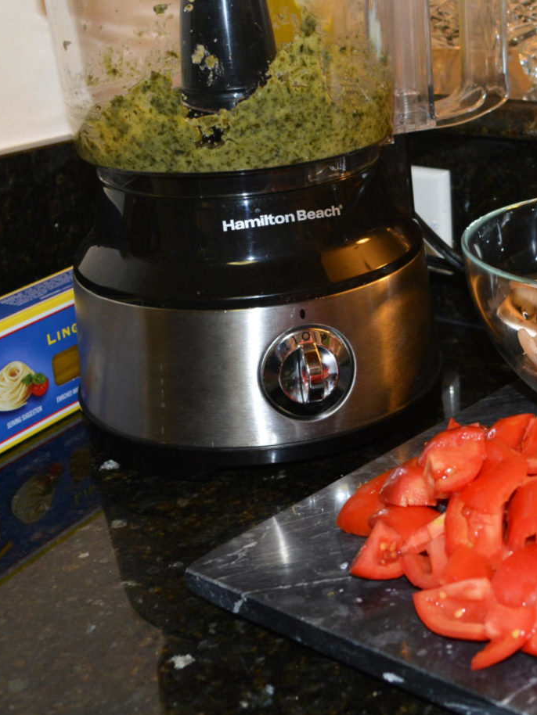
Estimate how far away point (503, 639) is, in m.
0.587
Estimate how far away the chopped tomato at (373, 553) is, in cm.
67.7
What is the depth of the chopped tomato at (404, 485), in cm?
71.1
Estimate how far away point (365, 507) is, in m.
0.725
